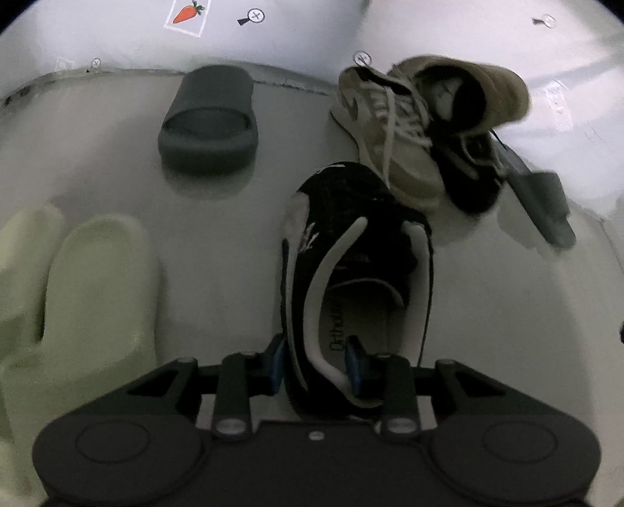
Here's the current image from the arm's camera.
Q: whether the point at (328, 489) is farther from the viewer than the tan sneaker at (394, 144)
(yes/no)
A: no
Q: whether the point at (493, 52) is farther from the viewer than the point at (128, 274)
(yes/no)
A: yes
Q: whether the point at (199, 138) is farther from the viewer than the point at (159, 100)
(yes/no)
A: no
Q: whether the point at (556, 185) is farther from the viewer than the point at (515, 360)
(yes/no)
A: yes
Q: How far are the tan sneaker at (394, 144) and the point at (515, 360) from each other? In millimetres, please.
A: 265 millimetres
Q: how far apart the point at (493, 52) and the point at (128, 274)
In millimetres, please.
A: 590 millimetres
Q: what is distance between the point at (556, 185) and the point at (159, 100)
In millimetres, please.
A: 663 millimetres
